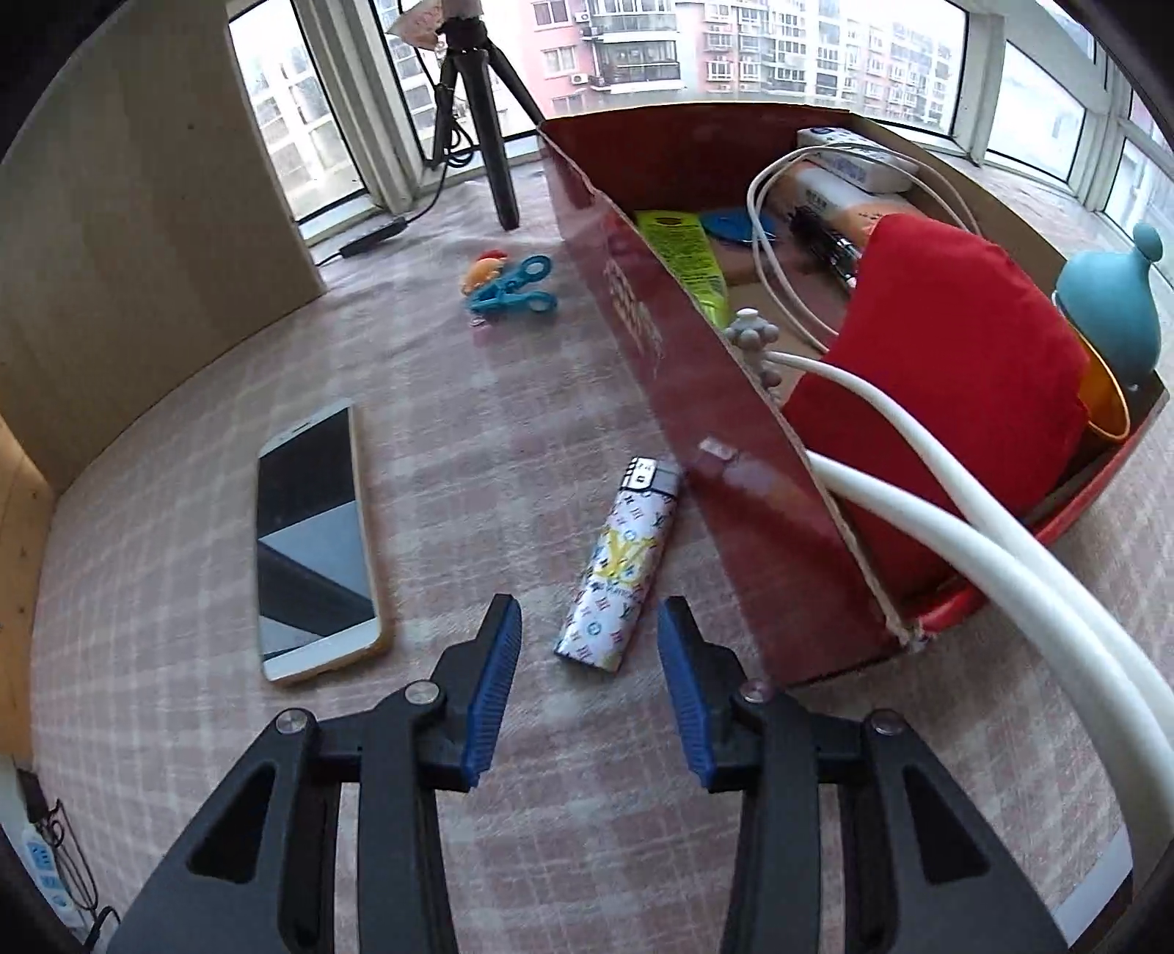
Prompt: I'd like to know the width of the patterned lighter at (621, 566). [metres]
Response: Something like 0.023 m.

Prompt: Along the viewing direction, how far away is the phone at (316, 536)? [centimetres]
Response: The phone at (316, 536) sits about 17.9 cm away.

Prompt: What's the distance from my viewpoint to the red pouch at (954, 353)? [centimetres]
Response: Looks like 9.1 cm.

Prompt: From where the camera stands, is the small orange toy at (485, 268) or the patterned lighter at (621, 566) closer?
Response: The patterned lighter, it seems.

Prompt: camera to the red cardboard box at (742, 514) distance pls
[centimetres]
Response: Roughly 12.0 cm.

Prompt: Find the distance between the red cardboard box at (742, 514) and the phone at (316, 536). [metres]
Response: It comes to 0.178 m.

